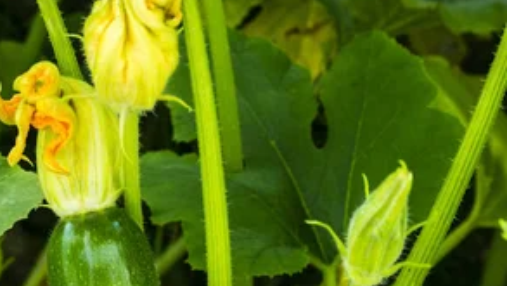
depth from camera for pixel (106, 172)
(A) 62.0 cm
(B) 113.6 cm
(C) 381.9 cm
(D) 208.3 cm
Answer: (B)
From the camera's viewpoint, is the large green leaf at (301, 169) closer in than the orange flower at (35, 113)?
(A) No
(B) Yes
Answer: (A)
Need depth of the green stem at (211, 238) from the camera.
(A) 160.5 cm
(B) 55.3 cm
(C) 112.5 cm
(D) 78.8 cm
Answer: (C)
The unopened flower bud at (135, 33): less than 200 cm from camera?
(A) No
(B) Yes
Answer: (B)
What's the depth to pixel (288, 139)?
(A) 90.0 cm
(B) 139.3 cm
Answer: (B)
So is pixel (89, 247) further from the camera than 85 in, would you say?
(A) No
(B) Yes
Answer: (A)
